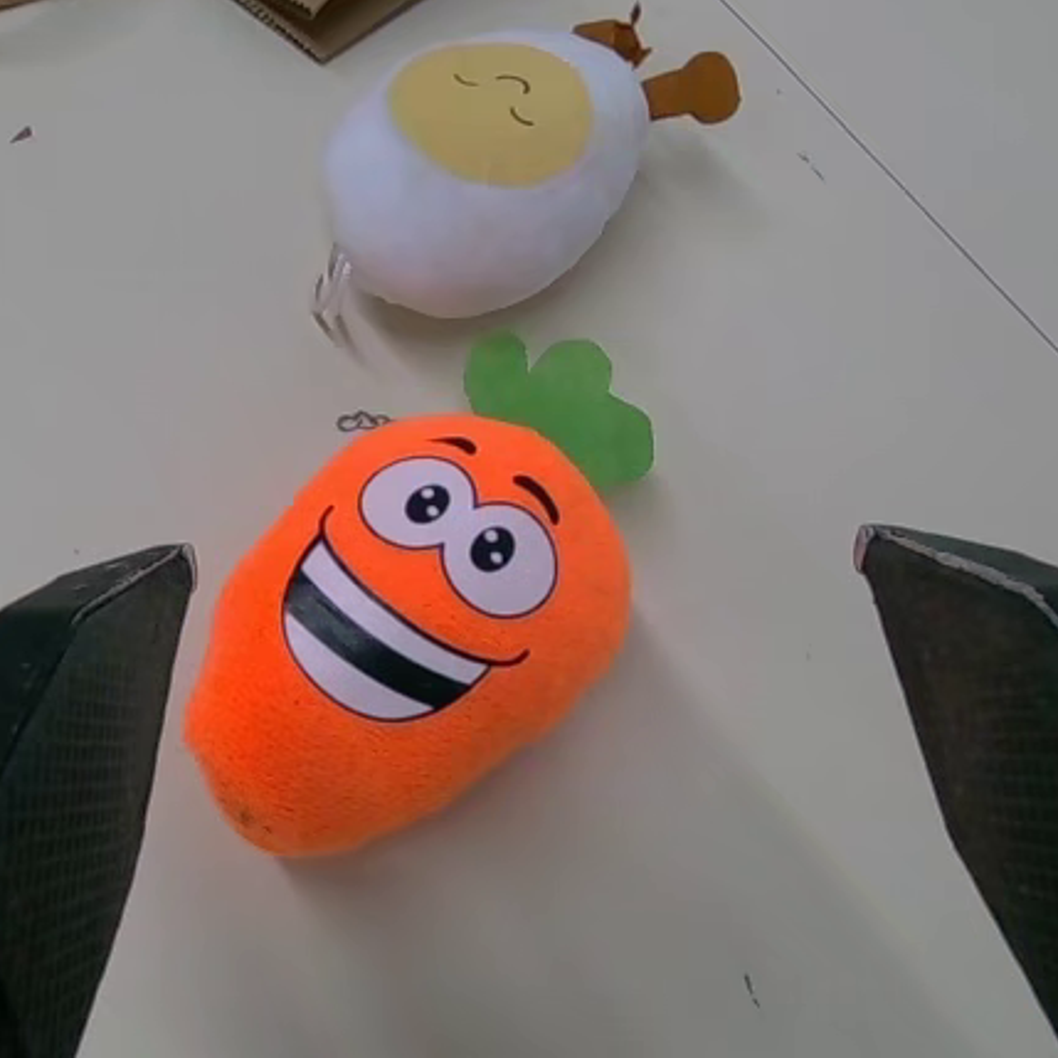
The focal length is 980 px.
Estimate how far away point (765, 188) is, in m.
0.277
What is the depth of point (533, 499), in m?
0.165
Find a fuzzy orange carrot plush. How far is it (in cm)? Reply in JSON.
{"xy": [420, 627], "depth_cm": 15.2}
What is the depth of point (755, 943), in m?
0.186
